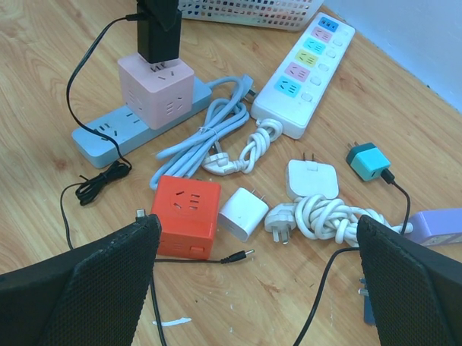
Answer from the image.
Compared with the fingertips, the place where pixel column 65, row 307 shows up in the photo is lower.
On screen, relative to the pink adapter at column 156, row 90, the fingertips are lower.
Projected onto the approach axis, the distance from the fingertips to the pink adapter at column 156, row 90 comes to 0.202 m.
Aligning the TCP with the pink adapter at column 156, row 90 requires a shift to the left.
